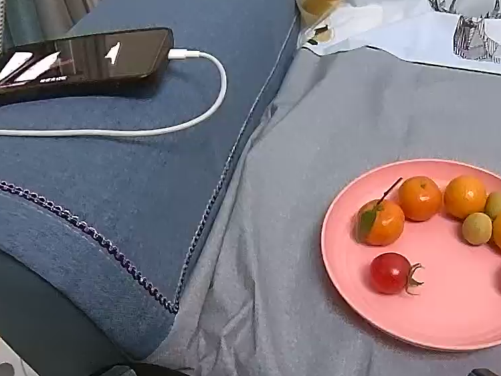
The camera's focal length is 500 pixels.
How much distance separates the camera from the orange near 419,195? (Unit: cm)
41.3 centimetres
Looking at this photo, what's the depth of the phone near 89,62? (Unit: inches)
12.9 inches
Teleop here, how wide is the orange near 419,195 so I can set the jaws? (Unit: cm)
3.7 centimetres
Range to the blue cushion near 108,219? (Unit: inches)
11.1 inches
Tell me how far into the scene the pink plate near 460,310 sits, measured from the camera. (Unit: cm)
36.6 centimetres
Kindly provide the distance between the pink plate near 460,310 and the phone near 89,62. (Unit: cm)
33.8 centimetres
